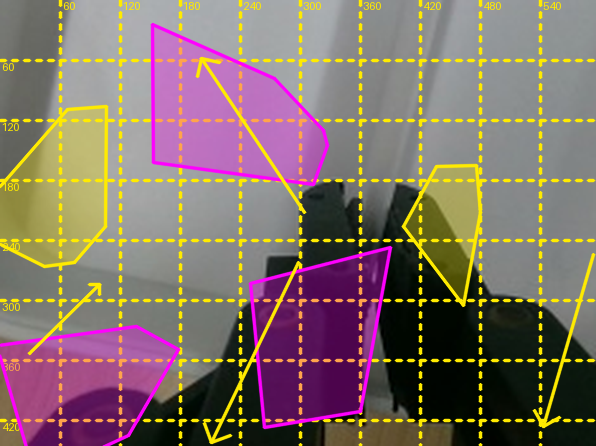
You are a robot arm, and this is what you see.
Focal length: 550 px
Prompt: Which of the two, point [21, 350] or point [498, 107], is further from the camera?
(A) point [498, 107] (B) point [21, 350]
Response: (B) point [21, 350]

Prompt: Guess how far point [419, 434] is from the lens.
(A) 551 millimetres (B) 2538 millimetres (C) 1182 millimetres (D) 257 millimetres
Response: (D) 257 millimetres

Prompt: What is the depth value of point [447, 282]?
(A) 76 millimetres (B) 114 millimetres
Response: (A) 76 millimetres

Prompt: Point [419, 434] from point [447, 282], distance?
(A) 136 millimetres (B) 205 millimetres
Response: (B) 205 millimetres

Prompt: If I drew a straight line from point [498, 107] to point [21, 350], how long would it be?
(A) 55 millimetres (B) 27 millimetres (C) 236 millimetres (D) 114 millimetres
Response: (C) 236 millimetres

